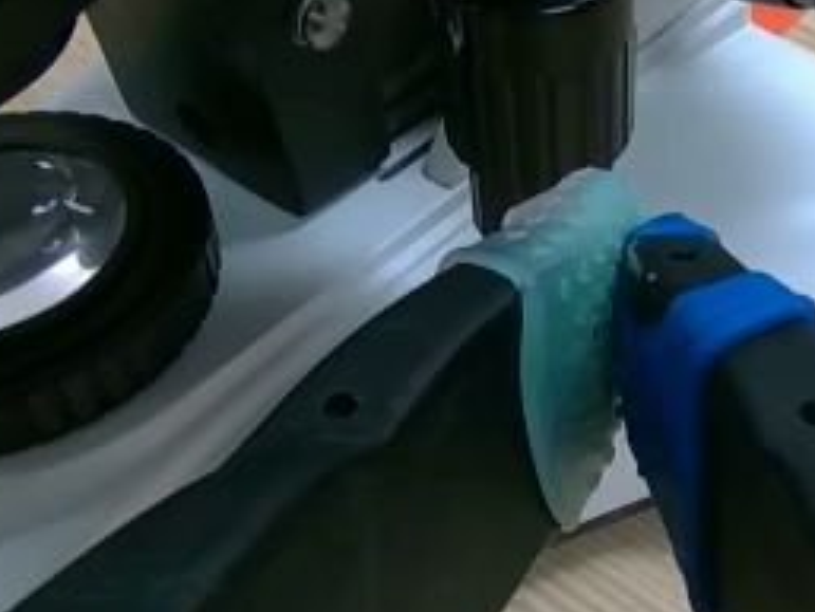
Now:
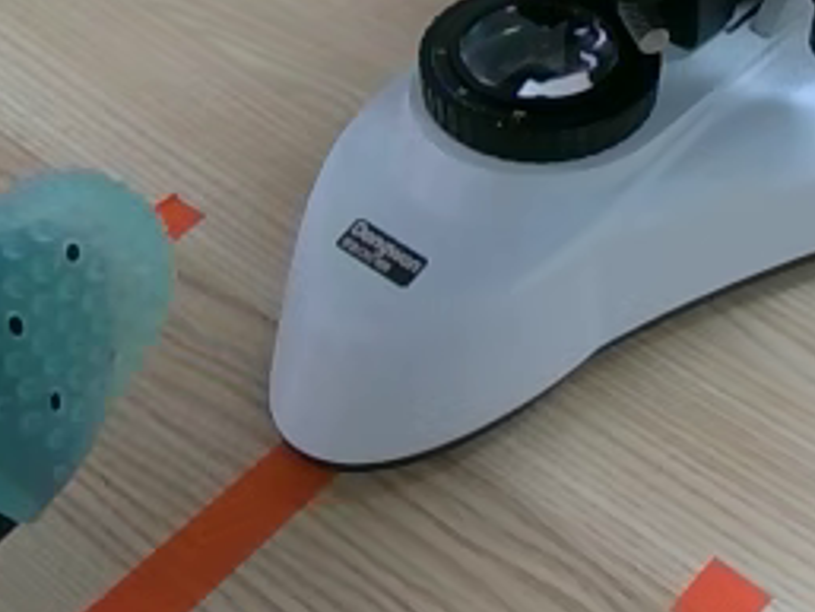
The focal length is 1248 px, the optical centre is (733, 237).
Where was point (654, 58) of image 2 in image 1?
[203, 230]
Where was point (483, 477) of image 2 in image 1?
out of view
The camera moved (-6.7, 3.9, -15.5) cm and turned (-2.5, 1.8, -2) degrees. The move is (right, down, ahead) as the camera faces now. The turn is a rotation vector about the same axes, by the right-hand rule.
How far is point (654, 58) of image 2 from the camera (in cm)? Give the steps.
Same point in image 1: (203, 230)
Lens distortion: small
With the camera's turn undone = (203, 230) rotated by (2.5, -1.8, 2) degrees = (157, 156)
Shift in x = 157 − 654 = -497 px
Pixels from centre = 157 − 733 = -576 px
Depth = (focal length × move right − pixels from centre × move ahead) ÷ shift = (1248 × (-6.7) − (-576) × (-15.5)) ÷ (-497) = (-8361.6 − 8928) ÷ (-497) = -17289.6 ÷ (-497) = 34.8 cm
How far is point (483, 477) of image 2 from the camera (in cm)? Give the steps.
Same point in image 1: out of view, so can't triangulate
Depth ≈ 34.2 cm
